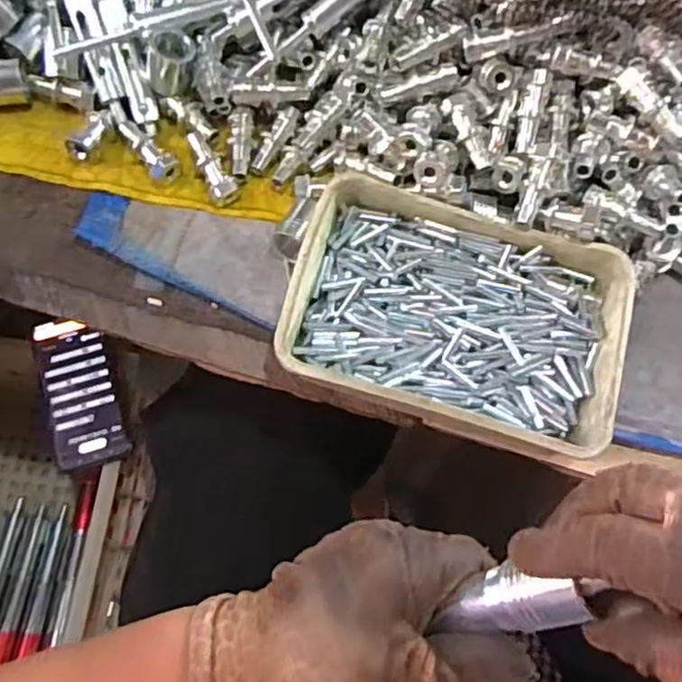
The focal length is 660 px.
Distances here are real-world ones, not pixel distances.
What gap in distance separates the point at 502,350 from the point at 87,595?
484mm

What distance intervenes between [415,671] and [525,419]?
173 mm

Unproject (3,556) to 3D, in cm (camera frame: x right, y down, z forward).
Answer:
(-47.0, 29.9, 91.4)

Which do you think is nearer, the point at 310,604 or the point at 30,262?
the point at 310,604

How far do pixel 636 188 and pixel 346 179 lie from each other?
186 millimetres

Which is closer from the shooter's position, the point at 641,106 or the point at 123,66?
the point at 641,106

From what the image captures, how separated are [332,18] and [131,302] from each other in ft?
0.775

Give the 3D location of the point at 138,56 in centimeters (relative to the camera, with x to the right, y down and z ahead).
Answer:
(-13.6, -19.0, 44.0)

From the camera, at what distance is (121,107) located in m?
0.447

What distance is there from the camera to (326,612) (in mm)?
281

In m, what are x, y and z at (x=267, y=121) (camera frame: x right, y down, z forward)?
(-0.052, -0.154, 0.461)

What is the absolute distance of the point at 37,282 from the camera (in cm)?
42.4

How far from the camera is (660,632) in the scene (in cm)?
23.5

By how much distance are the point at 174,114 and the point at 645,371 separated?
0.365 m

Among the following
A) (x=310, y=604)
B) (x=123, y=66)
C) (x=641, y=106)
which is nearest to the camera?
(x=310, y=604)

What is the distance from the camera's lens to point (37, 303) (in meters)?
0.419

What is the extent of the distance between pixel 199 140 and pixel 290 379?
0.172m

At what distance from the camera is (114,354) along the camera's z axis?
0.677 meters

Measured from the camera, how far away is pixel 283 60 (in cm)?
46.6

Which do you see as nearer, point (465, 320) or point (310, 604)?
point (310, 604)

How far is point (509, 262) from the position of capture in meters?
0.425

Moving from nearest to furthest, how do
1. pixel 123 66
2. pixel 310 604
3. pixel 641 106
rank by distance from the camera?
pixel 310 604 → pixel 641 106 → pixel 123 66

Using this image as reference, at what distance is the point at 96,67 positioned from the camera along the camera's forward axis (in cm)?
43.8
